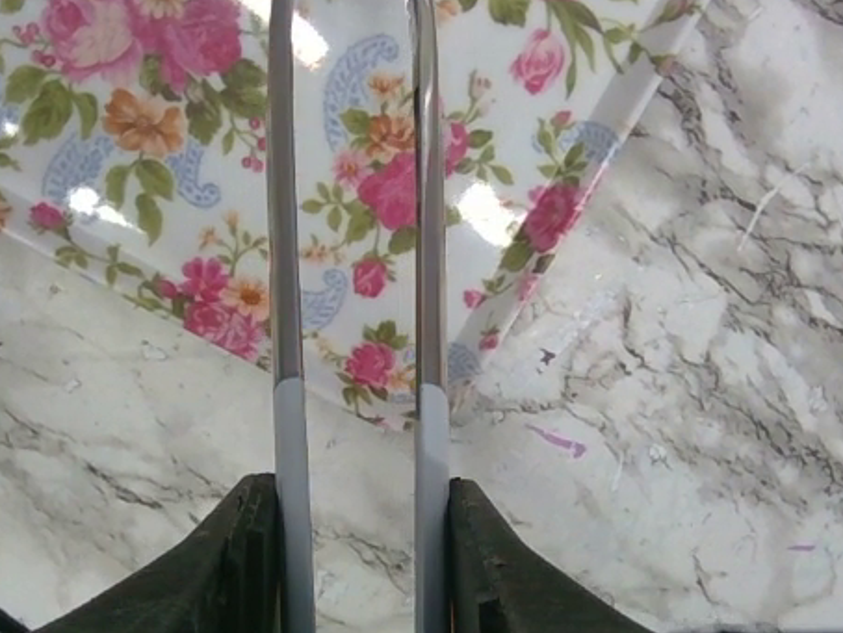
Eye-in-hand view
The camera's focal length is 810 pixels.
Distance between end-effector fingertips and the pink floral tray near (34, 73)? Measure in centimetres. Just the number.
18.8
